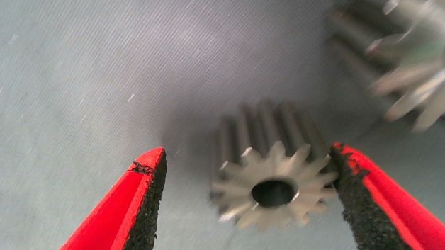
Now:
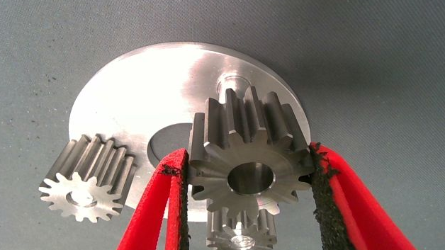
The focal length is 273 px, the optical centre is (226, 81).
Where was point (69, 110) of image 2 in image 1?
out of view
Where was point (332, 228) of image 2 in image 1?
on the gripper
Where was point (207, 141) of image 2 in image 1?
on the gripper
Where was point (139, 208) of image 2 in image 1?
on the gripper
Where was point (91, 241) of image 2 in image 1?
out of view
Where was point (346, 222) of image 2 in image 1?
on the gripper
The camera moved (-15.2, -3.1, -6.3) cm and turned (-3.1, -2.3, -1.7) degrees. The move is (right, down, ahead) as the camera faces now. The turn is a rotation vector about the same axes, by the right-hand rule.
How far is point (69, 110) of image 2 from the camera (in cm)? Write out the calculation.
In image 1: out of view, so can't triangulate
Estimated depth ≈ 14.6 cm
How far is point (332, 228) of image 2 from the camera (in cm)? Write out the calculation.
In image 1: it moves with the camera, so can't triangulate
Estimated depth ≈ 7.2 cm
